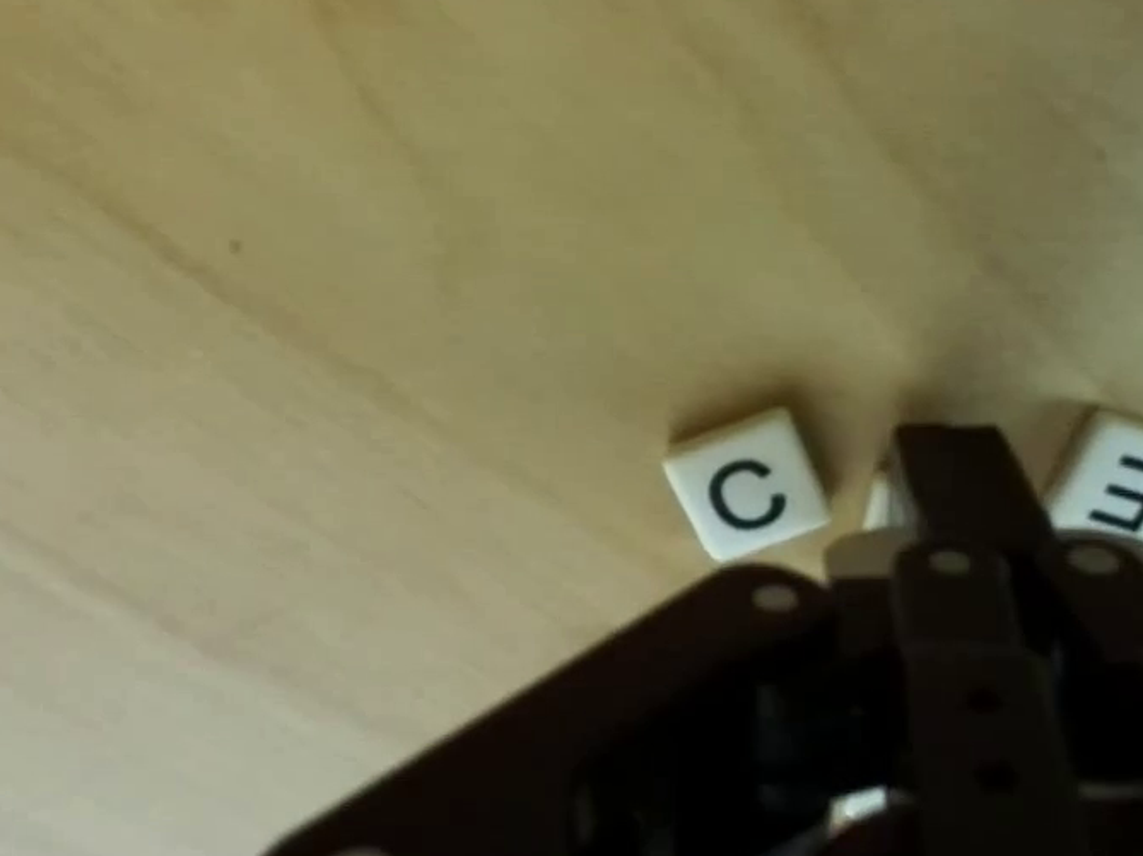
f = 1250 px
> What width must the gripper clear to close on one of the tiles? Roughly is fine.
Looks like 2 cm.
